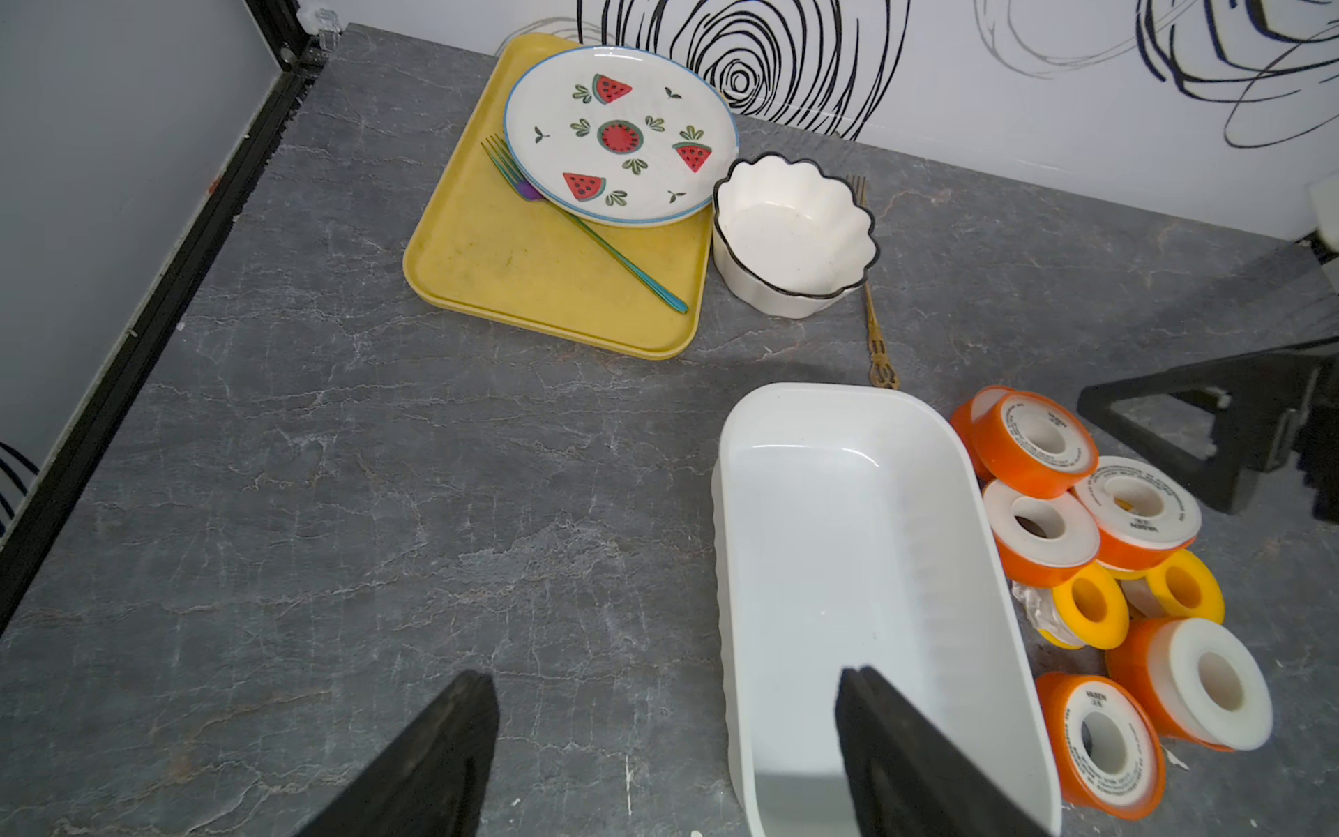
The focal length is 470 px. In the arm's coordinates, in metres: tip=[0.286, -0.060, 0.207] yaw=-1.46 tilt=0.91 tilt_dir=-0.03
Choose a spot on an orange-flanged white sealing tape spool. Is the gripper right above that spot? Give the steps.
Orange-flanged white sealing tape spool: at (1104, 739)
Where the gripper would land: (604, 662)
Gap right in the picture ≈ 0.320 m
Gap up in the picture ≈ -0.043 m
Picture right, in the arm's axes = (cos(yaw), sin(yaw)) = (cos(-1.46), sin(-1.46)) = (0.111, -0.994)
Picture up, in the arm's axes = (-sin(yaw), cos(yaw)) = (0.994, 0.111)
Move = gap right · picture right + gap up · picture up = 0.320 · (0.111, -0.994) + (-0.043) · (0.994, 0.111) = (-0.007, -0.323) m
Goal = tip + move = (0.286, -0.060) + (-0.007, -0.323) = (0.279, -0.383) m
Length of the move = √((-0.007)² + (-0.323)²) = 0.323 m
Lined up (within 0.02 m)? 0.323 ≥ 0.02, so no
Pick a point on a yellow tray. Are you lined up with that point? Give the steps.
Yellow tray: at (499, 259)
Where the gripper would land: (604, 662)
Gap right in the picture ≈ -0.097 m
Gap up in the picture ≈ 0.267 m
Picture right, in the arm's axes = (cos(yaw), sin(yaw)) = (cos(-1.46), sin(-1.46)) = (0.111, -0.994)
Picture up, in the arm's axes = (-sin(yaw), cos(yaw)) = (0.994, 0.111)
Move = gap right · picture right + gap up · picture up = -0.097 · (0.111, -0.994) + 0.267 · (0.994, 0.111) = (0.255, 0.126) m
Goal = tip + move = (0.286, -0.060) + (0.255, 0.126) = (0.541, 0.066) m
Length of the move = √(0.255² + 0.126²) = 0.284 m
Lined up (within 0.02 m)? 0.284 ≥ 0.02, so no
